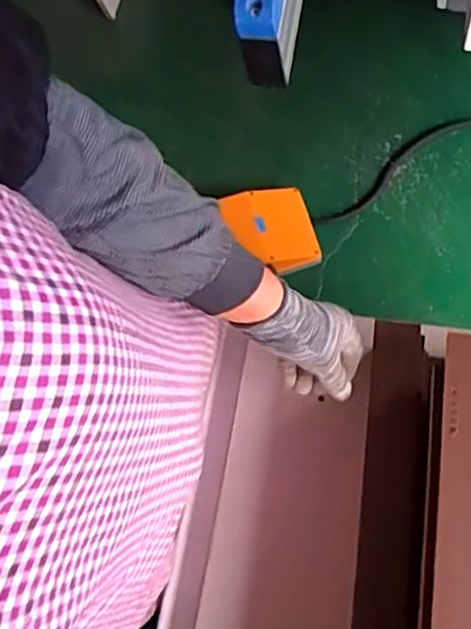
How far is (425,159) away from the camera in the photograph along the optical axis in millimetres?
1456

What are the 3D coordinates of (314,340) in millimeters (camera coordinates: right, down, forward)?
(72, 21, 576)

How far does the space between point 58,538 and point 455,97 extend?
1.41 m

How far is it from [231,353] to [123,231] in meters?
0.34

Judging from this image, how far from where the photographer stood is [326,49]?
5.112 ft

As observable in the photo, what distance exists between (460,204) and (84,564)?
51.36 inches

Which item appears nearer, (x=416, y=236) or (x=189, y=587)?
(x=189, y=587)

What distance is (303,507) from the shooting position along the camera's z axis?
807 mm

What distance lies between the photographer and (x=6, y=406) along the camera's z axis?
0.896 ft

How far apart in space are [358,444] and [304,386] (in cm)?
17.4

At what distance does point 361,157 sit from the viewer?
1.50m

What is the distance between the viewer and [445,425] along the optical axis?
0.57 m

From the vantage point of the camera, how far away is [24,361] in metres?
0.28

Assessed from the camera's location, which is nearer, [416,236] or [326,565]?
[326,565]

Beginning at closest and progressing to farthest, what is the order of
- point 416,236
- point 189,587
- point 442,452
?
point 442,452, point 189,587, point 416,236

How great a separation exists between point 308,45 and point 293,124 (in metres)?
0.21

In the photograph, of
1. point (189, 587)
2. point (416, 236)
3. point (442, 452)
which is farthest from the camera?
point (416, 236)

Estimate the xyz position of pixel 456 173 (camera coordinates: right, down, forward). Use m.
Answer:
(0.528, -0.335, 1.451)

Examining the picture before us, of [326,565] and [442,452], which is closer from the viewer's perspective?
[442,452]

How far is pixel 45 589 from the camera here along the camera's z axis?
1.045 feet

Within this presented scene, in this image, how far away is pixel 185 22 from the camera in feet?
5.72

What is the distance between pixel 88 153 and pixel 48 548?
224mm

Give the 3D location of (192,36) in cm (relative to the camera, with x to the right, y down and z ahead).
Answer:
(-12.3, -77.8, 173.1)
